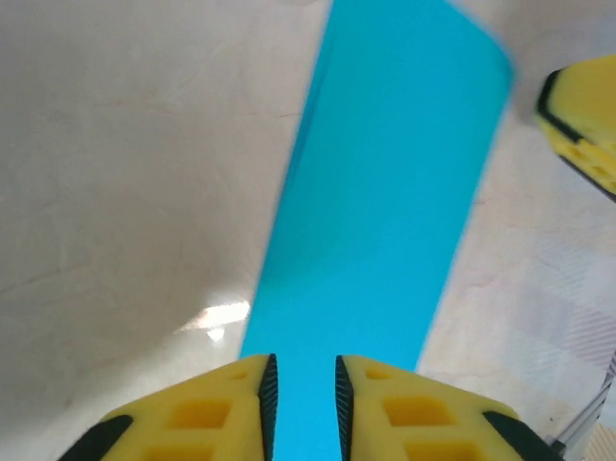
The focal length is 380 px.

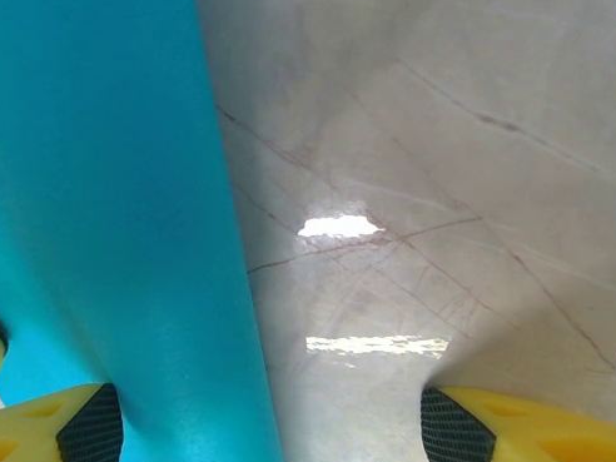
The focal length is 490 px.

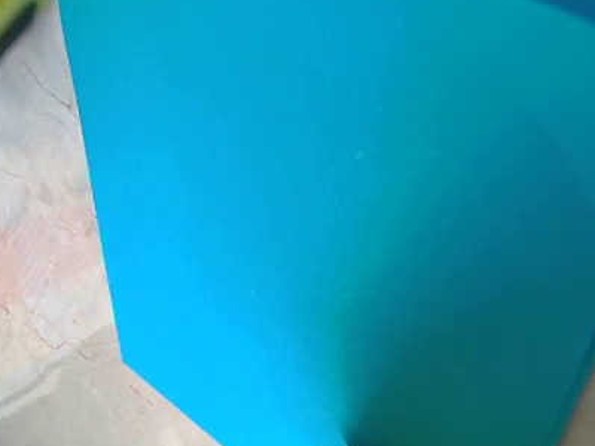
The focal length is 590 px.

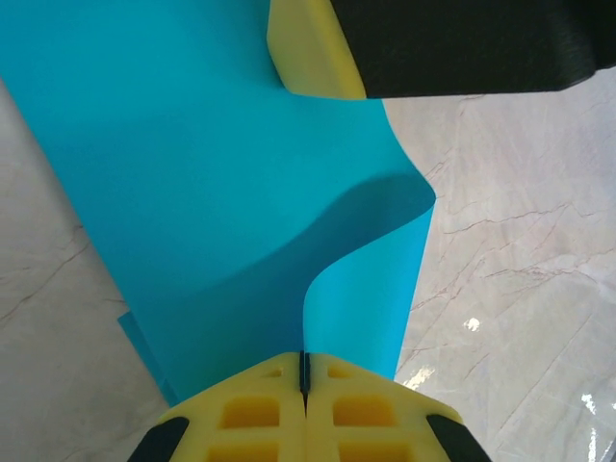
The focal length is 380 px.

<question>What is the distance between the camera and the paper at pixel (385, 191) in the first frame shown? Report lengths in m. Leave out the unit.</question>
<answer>0.134</answer>
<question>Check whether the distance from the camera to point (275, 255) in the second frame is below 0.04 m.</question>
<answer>No.</answer>
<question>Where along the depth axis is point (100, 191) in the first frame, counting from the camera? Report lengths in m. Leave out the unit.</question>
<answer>0.079</answer>
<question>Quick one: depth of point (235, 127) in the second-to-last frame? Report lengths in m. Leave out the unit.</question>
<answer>0.083</answer>
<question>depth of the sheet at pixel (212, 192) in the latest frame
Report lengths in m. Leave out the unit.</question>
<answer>0.095</answer>
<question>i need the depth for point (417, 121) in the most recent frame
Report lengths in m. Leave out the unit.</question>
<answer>0.137</answer>
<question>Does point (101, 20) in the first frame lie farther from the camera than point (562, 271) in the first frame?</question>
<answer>No.</answer>
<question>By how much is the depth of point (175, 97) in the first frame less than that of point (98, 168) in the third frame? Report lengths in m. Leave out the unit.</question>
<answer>0.033</answer>
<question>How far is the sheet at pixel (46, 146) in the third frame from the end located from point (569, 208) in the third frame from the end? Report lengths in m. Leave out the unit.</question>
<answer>0.073</answer>
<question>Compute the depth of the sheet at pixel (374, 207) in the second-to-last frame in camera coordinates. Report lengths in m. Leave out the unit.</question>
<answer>0.070</answer>
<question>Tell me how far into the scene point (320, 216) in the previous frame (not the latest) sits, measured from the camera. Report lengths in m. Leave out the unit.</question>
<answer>0.077</answer>
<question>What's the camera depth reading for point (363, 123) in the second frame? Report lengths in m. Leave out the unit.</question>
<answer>0.065</answer>
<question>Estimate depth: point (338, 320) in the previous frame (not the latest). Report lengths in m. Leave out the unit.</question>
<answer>0.081</answer>
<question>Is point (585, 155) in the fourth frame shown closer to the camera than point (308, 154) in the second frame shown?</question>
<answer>No.</answer>
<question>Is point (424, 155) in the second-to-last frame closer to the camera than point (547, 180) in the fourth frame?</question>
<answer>Yes.</answer>
